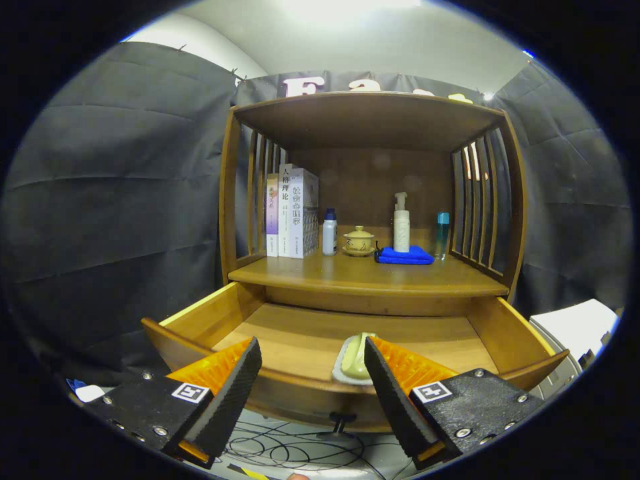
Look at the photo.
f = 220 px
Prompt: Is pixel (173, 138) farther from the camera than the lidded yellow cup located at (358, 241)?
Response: yes

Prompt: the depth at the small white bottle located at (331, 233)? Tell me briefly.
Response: I'd say 22.4 inches.

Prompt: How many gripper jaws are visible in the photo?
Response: Two jaws.

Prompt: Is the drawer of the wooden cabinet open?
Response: Yes, it is open.

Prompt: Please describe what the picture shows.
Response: A gripper with two black and orange jaws is positioned before a wooden piece of furniture that holds books, bottles and a lidded pot.

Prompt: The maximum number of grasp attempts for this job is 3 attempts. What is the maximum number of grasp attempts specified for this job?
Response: The maximum is 3 attempts.

